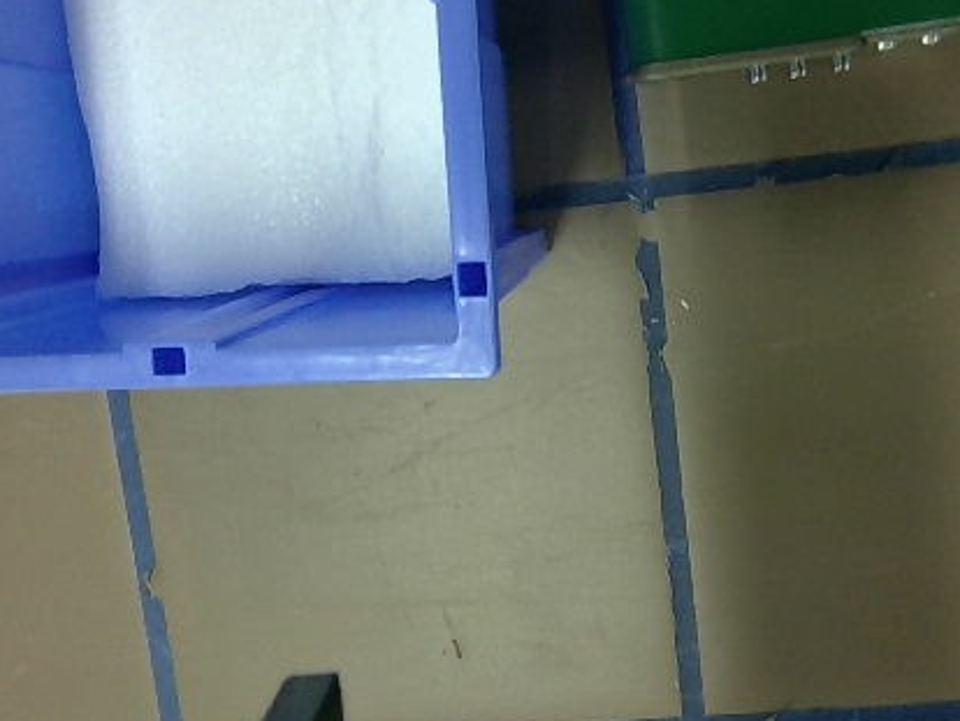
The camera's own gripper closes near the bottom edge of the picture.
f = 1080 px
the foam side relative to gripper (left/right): left
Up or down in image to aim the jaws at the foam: up
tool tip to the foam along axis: 264 mm
